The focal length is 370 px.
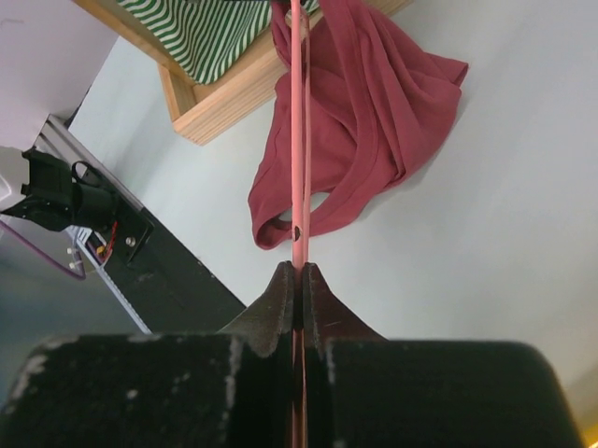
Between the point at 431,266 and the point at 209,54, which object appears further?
the point at 209,54

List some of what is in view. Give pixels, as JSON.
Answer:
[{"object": "hanger", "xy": [299, 140]}]

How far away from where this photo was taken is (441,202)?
352mm

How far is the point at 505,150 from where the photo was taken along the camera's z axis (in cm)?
33.3

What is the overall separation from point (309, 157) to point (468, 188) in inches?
6.24

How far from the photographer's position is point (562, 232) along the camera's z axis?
301 mm

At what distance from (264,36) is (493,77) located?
28.8cm

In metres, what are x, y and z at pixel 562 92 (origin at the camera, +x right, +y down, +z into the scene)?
(0.230, -0.118, 0.320)

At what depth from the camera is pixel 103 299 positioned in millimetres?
549

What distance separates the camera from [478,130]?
347mm

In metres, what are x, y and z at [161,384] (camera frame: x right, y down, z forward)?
(-0.012, 0.014, 0.032)

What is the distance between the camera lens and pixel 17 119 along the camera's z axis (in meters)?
0.682

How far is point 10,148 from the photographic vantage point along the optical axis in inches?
16.58

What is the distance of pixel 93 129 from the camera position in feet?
2.127

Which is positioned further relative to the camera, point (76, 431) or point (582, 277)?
point (582, 277)

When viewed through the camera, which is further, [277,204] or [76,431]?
[277,204]

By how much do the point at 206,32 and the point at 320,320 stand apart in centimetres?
48.0

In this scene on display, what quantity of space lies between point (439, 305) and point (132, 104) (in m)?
0.567
